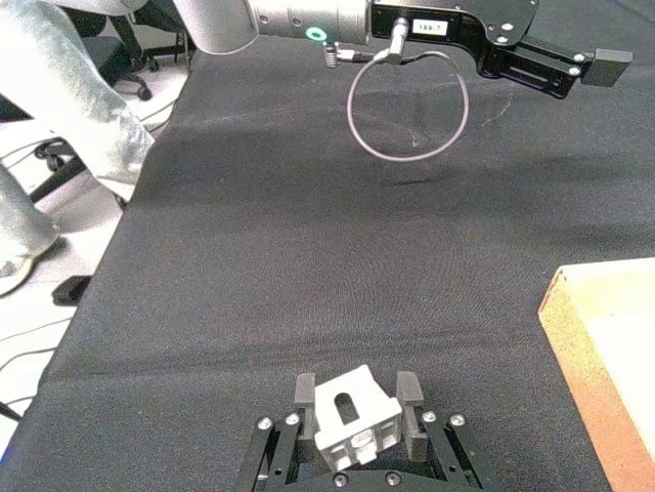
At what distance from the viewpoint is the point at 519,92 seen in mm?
378

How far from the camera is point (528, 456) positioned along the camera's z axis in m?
0.175

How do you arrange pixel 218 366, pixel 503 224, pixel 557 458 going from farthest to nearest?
1. pixel 503 224
2. pixel 218 366
3. pixel 557 458

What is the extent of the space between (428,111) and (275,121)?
142 mm

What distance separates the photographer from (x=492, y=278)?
0.791 ft

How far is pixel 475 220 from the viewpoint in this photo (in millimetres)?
274

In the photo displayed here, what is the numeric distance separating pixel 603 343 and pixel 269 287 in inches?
7.30

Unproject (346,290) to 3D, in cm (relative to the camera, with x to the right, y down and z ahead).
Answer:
(1.2, 2.6, 24.6)

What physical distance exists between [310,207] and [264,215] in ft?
0.113

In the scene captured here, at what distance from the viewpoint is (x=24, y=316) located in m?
1.171

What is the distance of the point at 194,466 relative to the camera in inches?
7.33

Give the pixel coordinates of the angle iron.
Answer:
(353,419)

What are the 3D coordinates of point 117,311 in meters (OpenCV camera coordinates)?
(-0.132, 0.040, 0.252)

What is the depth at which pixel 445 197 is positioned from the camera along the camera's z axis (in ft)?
0.958

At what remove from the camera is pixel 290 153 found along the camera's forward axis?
0.346m

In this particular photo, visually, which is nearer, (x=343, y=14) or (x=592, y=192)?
(x=343, y=14)

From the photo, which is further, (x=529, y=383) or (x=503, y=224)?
(x=503, y=224)

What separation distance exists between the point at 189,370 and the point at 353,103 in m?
0.287
